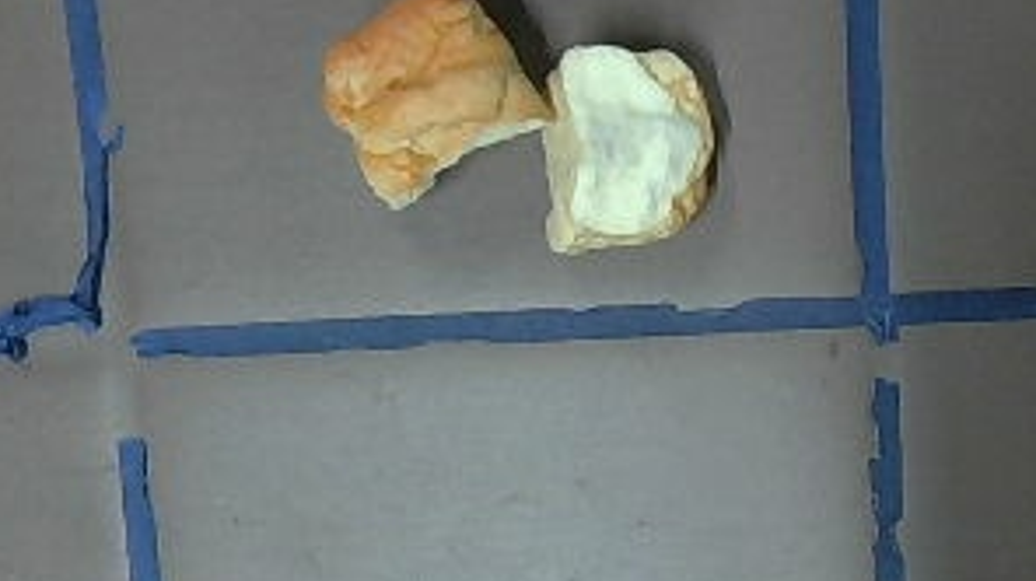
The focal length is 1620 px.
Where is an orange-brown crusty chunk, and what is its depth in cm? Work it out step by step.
Location: (428, 85)
Opposite edges: (347, 132), (505, 42)
Span in pixels = √((505 − 347)² + (132 − 42)²) = 182 px
Actual span ≈ 5.2 cm
Distance = focal length × actual span ÷ span in pixels = 1620 × 5.2 ÷ 182 = 46.3 cm
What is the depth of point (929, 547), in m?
0.51
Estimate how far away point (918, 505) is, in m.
0.51
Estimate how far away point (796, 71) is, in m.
0.49
